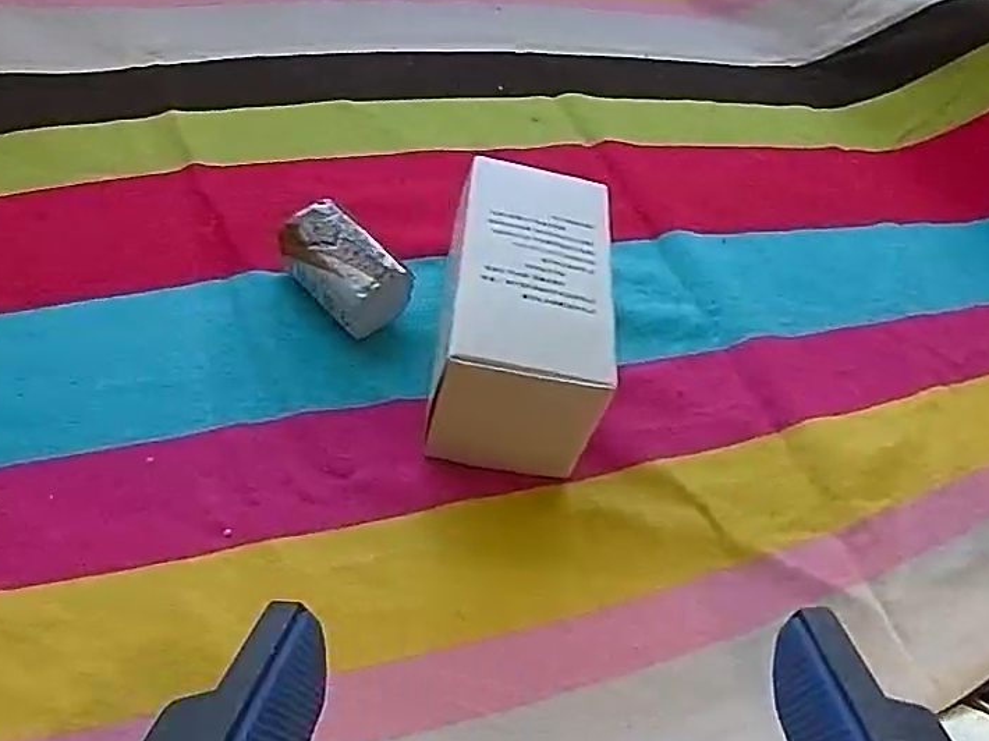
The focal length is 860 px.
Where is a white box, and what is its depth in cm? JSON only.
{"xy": [525, 330], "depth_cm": 25.1}
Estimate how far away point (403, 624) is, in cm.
24.0
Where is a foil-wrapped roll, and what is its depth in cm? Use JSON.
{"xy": [339, 262], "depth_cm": 28.4}
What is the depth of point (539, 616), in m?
0.254
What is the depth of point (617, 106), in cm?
44.1
